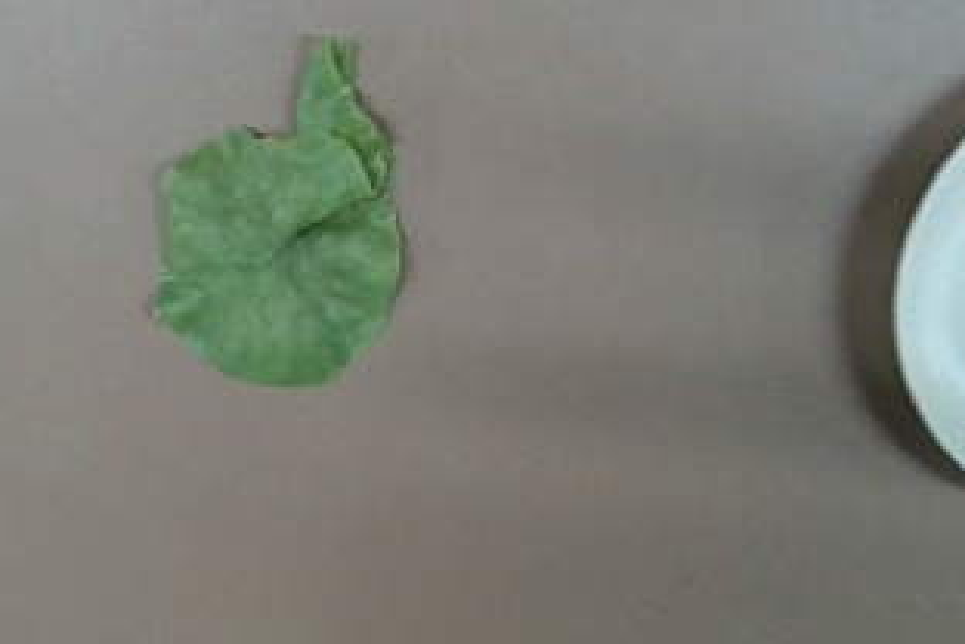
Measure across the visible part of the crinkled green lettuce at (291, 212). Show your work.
Actual size ≈ 9.9 cm
Edge pixels: (159, 212), (397, 212)
Size in pixels = 397 - 159 = 238 px
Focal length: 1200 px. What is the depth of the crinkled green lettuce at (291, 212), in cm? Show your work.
Depth = focal length · actual size / size in pixels = 1200 · 9.9 / 238 = 49.9 cm
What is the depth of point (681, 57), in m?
0.486
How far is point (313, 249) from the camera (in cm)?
49.8
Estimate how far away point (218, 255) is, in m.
0.501
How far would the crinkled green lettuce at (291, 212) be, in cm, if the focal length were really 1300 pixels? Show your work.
Depth = focal length · actual size / size in pixels = 1300 · 9.9 / 238 = 54.1 cm
